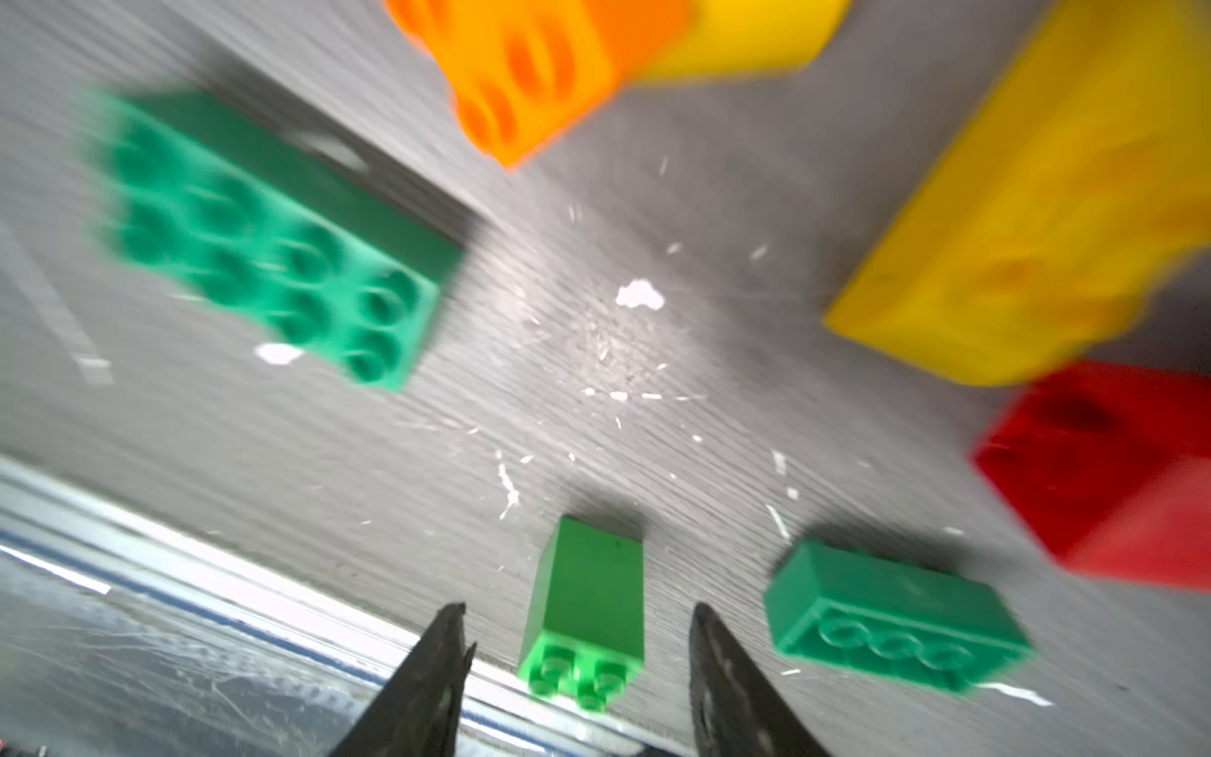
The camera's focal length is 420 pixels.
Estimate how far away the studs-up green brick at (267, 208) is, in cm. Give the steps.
Physical size: about 3.7 cm
Opposite edges: (217, 305), (298, 150)
Size in the image = sqrt((298 - 217)^2 + (305 - 150)^2) = 175 px
Distance from the camera = focal length * physical size / size in the image = 420 * 3.7 / 175 = 8.9 cm
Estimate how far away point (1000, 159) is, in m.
0.068
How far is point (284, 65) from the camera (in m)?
0.090
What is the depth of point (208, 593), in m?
0.219
